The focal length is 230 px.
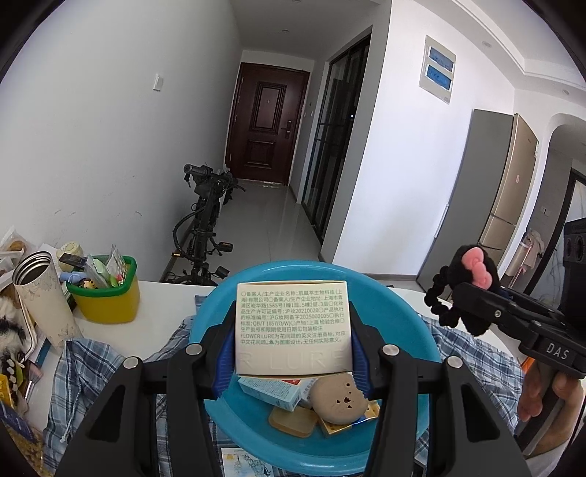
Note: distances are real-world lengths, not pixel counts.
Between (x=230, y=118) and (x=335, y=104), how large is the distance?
79.68 inches

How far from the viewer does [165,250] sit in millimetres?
1440

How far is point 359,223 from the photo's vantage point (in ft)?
5.338

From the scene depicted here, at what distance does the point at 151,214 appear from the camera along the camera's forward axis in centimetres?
112.6

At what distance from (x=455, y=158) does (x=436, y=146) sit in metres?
0.249

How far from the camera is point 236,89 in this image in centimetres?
307.1

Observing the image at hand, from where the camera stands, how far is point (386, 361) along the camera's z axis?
0.071 metres

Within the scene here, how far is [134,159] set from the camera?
807 mm

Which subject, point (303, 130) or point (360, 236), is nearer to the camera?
point (360, 236)

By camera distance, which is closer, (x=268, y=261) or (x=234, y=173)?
(x=268, y=261)

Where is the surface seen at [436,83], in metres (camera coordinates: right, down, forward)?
(1.058, -1.212, 1.066)

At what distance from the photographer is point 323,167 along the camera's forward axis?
8.339 feet

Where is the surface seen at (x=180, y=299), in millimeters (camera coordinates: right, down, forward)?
(-224, 102, 402)

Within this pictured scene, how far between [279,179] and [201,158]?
2068 millimetres

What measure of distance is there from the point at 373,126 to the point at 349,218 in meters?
0.683

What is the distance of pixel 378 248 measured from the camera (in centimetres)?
176.8

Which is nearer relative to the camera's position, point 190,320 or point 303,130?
point 190,320
